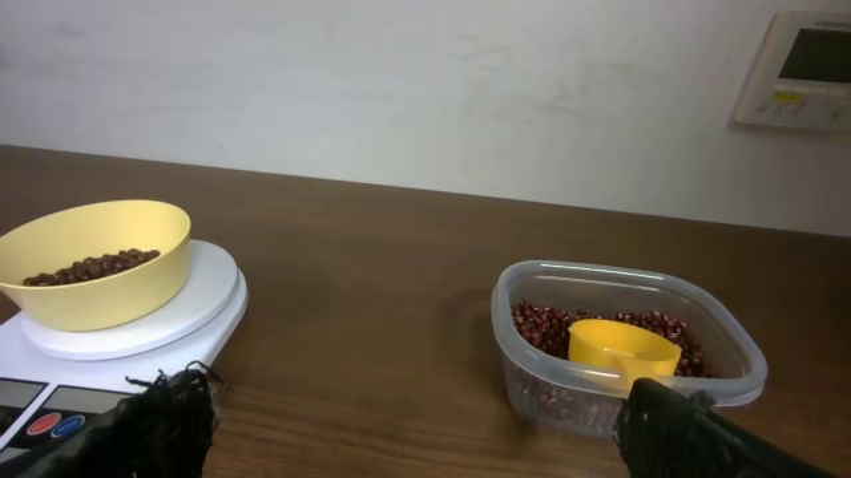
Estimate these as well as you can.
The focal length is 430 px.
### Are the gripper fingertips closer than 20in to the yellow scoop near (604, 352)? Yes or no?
Yes.

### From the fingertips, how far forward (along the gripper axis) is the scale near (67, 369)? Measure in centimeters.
Roughly 13.9cm.

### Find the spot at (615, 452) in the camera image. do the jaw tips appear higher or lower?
Higher.

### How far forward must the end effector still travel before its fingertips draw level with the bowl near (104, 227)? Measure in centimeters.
Roughly 24.1cm.

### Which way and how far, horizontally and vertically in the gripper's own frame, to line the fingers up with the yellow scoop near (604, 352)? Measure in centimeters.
10.9cm right; 9.8cm down.

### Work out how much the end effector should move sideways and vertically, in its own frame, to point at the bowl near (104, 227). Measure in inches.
10.1in left; 2.5in down.

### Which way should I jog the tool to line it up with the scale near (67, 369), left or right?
Left.

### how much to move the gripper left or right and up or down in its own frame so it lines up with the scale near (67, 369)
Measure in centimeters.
22.7cm left; 11.8cm down.

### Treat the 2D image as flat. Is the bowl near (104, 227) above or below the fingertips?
Above.

